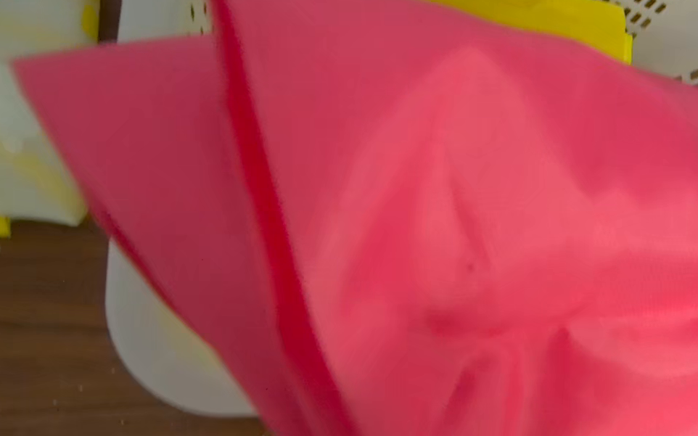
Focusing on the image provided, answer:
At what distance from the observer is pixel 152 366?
6.92 inches

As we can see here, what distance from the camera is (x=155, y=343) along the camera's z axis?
0.177 m

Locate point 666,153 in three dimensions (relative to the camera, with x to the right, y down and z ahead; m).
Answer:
(0.060, -0.012, 0.081)

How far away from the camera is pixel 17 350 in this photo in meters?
0.259

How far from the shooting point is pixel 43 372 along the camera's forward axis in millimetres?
260

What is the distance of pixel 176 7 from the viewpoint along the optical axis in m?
0.202

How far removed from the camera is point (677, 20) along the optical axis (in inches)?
12.55

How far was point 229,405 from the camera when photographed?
0.584ft

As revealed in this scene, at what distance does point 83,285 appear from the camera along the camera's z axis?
0.883 feet

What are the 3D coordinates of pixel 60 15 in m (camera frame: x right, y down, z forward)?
(-0.119, -0.082, 0.258)

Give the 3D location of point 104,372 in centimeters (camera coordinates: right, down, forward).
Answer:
(-10.9, 6.9, 26.5)

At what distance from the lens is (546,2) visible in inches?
11.81
